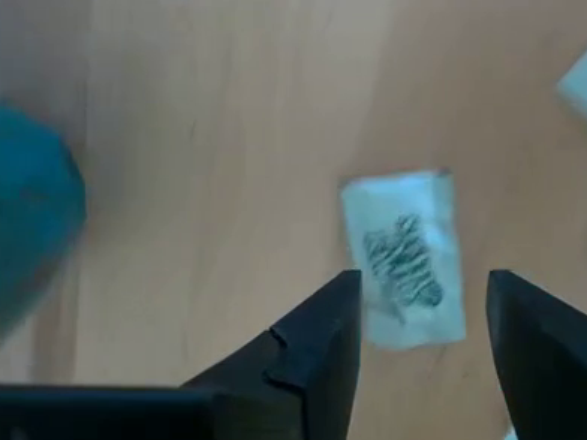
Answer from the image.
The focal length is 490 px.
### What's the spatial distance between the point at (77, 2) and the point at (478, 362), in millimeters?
174 millimeters

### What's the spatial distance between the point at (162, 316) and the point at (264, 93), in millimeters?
91 millimeters

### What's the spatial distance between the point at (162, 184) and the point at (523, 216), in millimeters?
118 millimeters

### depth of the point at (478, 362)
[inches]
6.2 inches

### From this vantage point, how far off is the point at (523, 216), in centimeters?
14.0 centimeters

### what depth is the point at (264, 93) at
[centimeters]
15.1 centimeters

